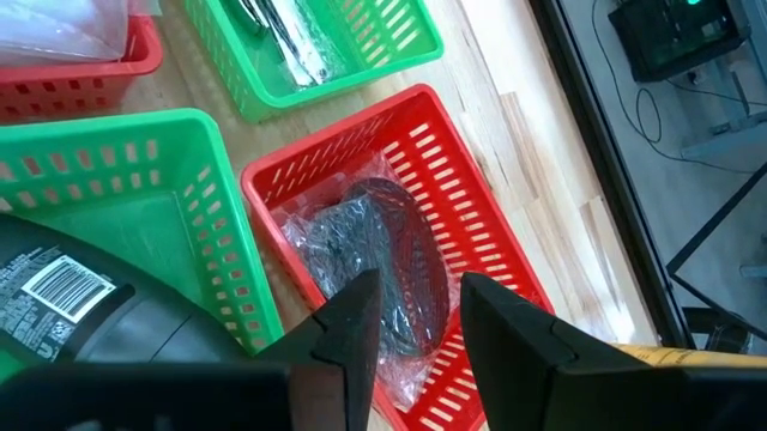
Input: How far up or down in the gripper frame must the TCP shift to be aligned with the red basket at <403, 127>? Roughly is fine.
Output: Estimate: 27 millimeters up.
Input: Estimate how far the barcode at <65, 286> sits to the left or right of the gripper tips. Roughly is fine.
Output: I'd say 118 millimeters left.
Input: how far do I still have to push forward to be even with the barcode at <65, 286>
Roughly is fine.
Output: About 17 millimeters, forward only.
